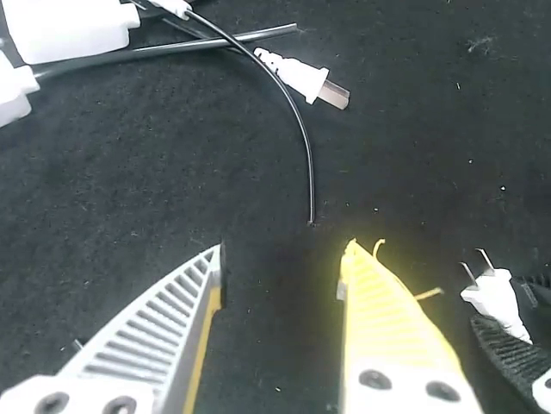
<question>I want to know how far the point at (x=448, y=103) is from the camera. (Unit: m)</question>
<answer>0.218m</answer>
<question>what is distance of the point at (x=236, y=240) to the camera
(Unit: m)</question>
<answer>0.184m</answer>
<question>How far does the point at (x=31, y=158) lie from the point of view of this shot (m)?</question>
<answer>0.180m</answer>
